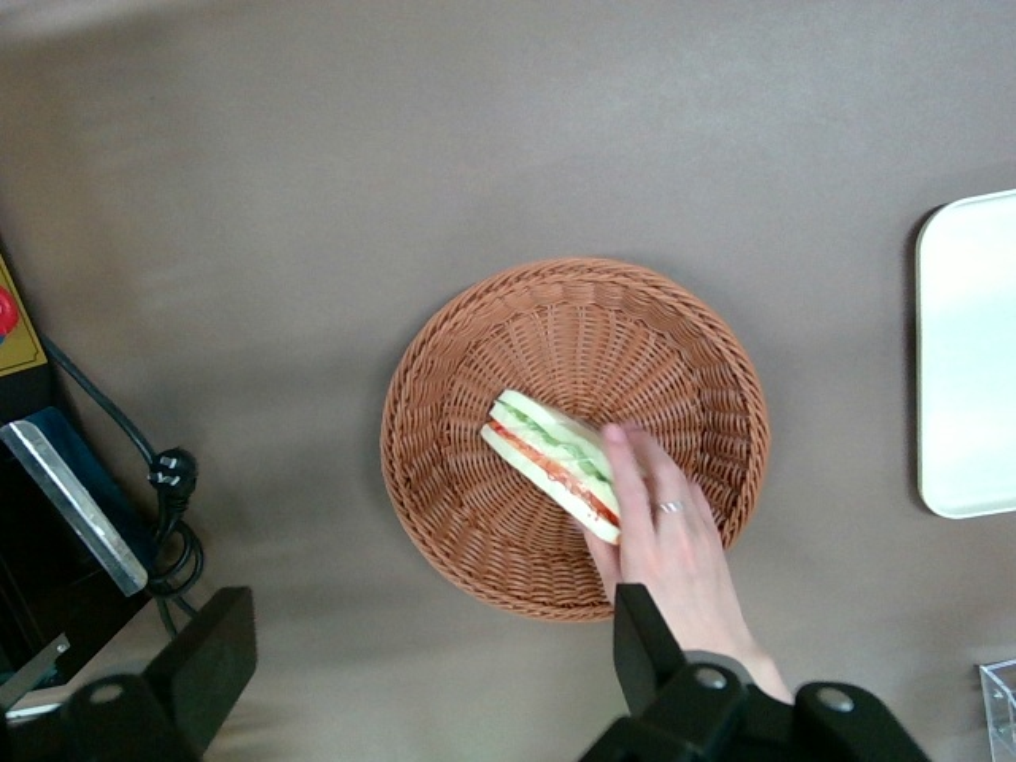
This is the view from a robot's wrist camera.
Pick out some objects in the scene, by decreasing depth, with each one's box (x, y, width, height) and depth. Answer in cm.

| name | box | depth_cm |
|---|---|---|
| brown wicker basket | [381, 259, 387, 362] | 48.8 |
| red emergency stop button | [0, 287, 19, 54] | 47.3 |
| white tray | [916, 190, 100, 329] | 47.2 |

